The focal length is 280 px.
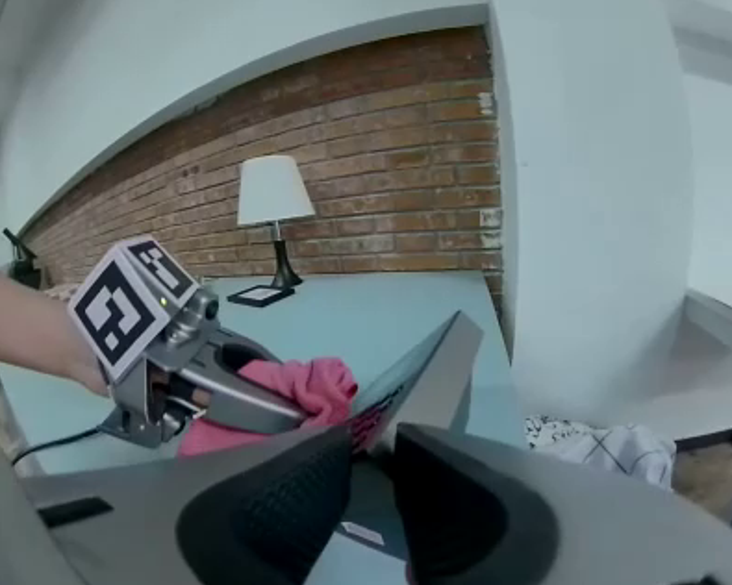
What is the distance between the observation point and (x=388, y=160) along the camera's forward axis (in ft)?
2.34

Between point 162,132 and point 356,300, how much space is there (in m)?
1.13

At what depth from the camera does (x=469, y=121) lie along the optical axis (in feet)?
2.02

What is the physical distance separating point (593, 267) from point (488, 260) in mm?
281

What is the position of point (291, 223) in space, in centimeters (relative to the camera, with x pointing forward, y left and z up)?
(86.7, 23.9, 22.2)

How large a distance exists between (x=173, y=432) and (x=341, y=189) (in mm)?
727

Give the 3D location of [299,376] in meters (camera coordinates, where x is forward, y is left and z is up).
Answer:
(0.203, 0.050, -0.063)

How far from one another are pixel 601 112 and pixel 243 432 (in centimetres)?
72.3

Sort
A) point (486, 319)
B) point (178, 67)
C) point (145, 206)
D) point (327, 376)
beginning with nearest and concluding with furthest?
point (327, 376), point (486, 319), point (178, 67), point (145, 206)

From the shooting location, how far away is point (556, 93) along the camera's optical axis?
0.39 metres

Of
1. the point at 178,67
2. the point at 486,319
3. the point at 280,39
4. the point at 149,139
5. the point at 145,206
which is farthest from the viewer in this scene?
the point at 145,206

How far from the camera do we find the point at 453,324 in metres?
0.20

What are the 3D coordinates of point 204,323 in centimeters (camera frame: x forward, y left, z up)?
(20.8, 12.9, -2.5)

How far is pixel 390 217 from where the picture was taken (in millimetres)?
762

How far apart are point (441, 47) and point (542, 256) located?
0.60 m

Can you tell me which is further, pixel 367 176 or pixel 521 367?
pixel 367 176

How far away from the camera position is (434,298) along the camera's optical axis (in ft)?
1.88

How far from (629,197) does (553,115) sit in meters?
0.22

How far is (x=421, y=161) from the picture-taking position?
687 mm

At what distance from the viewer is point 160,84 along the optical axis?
71.7 cm

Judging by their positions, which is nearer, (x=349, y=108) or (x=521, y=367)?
(x=521, y=367)

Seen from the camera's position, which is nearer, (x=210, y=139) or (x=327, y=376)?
(x=327, y=376)

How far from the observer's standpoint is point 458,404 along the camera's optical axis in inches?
5.72
